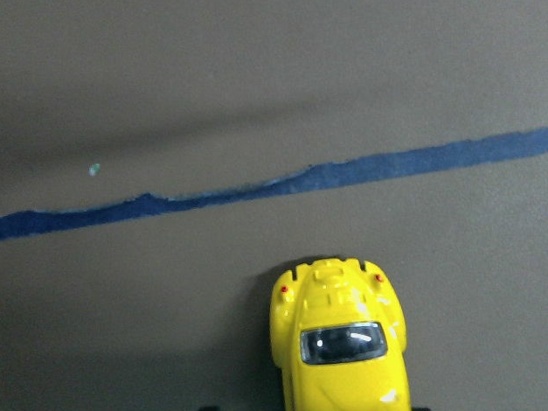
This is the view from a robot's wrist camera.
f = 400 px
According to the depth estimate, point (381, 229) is 6.1 inches from the camera.
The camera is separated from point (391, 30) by 5.8 inches.
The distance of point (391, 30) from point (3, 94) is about 5.8 inches.
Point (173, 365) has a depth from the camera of 6.4 inches.
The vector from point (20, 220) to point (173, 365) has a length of 3.2 inches.
